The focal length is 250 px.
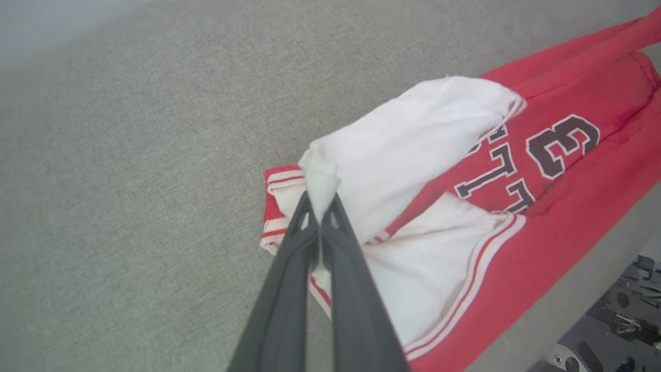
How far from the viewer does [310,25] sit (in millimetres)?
257

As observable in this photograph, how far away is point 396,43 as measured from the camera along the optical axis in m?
0.252

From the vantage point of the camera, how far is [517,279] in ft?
0.635

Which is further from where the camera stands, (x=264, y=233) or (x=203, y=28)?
(x=203, y=28)

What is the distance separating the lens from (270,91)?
230 mm

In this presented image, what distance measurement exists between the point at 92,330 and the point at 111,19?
12.17 inches

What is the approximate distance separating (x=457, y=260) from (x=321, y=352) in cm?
12.0

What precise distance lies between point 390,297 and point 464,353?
7.0 centimetres

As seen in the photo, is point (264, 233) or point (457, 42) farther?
point (457, 42)

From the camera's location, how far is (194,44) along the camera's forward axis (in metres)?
0.248

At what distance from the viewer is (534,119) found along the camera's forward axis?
0.768 feet

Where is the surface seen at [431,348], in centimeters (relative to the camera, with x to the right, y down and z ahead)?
(6.9, 12.0, 17.4)

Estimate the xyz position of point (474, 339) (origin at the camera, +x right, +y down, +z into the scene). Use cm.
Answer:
(10.3, 11.9, 18.0)

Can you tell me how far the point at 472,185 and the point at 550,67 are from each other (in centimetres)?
16.1

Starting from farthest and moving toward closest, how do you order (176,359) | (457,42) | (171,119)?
1. (457,42)
2. (171,119)
3. (176,359)

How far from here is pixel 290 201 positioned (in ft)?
0.623

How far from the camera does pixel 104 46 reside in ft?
0.826

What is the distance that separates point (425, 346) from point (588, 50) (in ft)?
1.111

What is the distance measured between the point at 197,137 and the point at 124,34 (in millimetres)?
163

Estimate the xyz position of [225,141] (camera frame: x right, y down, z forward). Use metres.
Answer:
(-0.090, -0.030, 0.214)

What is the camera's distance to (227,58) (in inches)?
9.51

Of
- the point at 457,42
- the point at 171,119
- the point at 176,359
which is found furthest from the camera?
the point at 457,42

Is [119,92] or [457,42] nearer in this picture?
[119,92]
